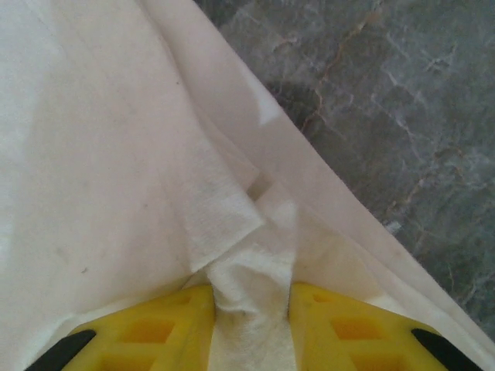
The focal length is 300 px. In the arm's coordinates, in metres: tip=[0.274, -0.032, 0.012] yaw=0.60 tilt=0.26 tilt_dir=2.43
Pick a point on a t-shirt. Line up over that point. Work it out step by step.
T-shirt: at (255, 294)
Where the gripper would land: (251, 296)
Gap right in the image ≈ 0.002 m
Gap up in the image ≈ 0.005 m
Image right, in the arm's axes = (cos(yaw), sin(yaw)) = (cos(0.60), sin(0.60)) = (0.825, 0.565)
Image up, in the arm's axes = (-sin(yaw), cos(yaw)) = (-0.565, 0.825)
Move = gap right * image right + gap up * image up = 0.002 * (0.825, 0.565) + 0.005 * (-0.565, 0.825) = (-0.001, 0.005) m
New position = tip + move = (0.274, -0.032) + (-0.001, 0.005) = (0.273, -0.027) m
Length of the move = sqrt((-0.001)^2 + 0.005^2) = 0.005 m
Lined up already (within 0.02 m)? 0.005 < 0.02, so yes
